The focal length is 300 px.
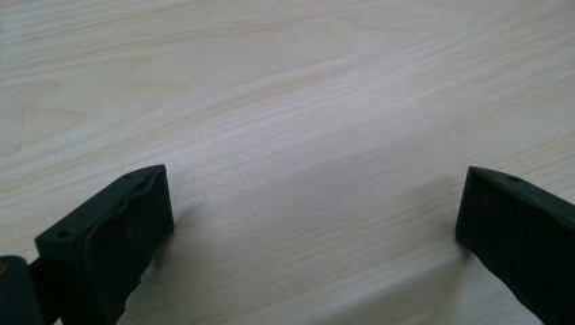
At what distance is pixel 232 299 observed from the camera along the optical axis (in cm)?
9.3

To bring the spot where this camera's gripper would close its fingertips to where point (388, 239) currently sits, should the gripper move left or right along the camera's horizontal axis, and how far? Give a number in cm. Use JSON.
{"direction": "right", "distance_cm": 2.5}

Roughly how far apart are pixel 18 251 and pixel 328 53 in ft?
0.463

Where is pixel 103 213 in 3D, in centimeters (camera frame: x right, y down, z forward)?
(-3.9, 1.1, 6.3)

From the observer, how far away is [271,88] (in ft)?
0.416

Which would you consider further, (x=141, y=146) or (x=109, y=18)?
(x=109, y=18)

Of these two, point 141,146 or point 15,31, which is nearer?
point 141,146

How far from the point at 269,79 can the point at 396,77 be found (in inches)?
2.21

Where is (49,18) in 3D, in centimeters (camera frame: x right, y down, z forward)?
(-11.8, -7.2, 14.5)

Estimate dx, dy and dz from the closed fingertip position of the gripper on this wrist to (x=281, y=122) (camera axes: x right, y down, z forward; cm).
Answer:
(-1.2, -2.4, 0.6)

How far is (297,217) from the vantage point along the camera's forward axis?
0.341 feet

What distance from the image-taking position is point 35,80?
129 mm

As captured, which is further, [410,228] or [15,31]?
[15,31]

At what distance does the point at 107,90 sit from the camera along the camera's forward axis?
12.7 centimetres

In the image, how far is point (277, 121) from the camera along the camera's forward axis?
4.73 inches

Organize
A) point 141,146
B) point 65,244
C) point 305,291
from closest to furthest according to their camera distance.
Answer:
point 65,244 → point 305,291 → point 141,146

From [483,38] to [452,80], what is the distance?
33mm

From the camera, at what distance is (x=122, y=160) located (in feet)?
0.370

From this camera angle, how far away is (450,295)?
94mm

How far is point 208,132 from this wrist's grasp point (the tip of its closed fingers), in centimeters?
4.6

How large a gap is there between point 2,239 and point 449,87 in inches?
7.11

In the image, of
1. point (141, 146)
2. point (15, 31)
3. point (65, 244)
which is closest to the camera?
point (65, 244)

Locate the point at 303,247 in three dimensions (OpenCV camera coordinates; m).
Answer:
(0.005, 0.029, 0.100)

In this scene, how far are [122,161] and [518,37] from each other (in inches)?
7.33

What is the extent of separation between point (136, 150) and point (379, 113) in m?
0.098

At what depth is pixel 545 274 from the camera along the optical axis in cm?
6.3

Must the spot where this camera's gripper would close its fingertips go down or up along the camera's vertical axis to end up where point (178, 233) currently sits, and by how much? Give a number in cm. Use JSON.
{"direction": "down", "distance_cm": 1.7}
